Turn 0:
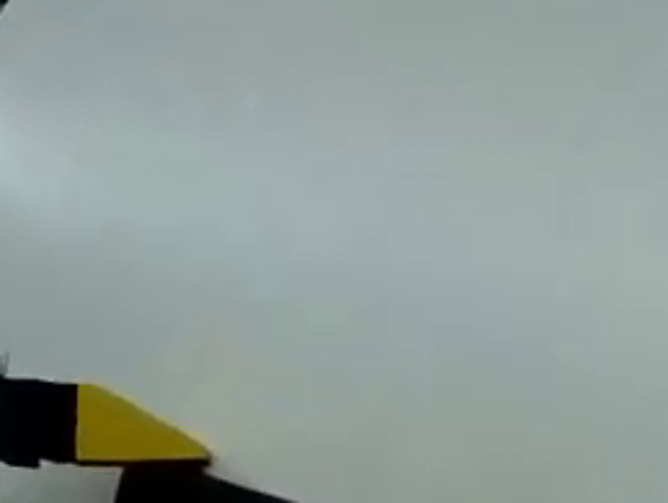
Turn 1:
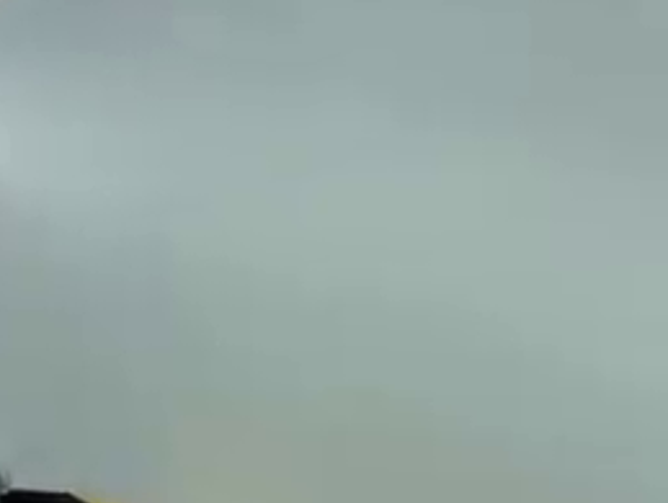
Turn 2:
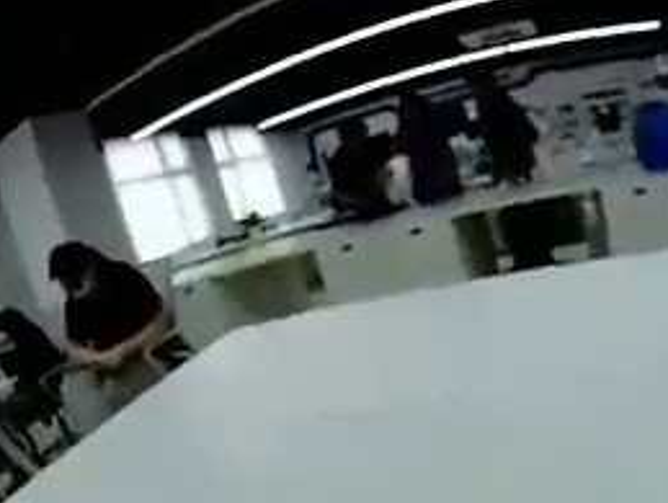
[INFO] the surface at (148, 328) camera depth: 213.6 cm
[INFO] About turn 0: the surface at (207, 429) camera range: 16.4 cm
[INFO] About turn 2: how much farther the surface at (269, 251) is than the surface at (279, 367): 224.8 cm
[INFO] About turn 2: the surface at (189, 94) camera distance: 478.5 cm
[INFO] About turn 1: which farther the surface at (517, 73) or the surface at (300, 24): the surface at (300, 24)
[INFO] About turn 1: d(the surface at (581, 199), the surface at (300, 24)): 14.8 cm
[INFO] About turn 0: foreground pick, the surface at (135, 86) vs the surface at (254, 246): the surface at (254, 246)
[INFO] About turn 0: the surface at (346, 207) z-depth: 17.3 cm
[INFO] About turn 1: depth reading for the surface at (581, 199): 14.6 cm
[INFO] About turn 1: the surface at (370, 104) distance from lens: 19.2 cm
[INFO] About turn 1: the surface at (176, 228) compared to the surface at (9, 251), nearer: the surface at (176, 228)
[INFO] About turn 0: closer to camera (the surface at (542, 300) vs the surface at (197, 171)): the surface at (542, 300)
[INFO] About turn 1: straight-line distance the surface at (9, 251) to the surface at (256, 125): 15.2 cm
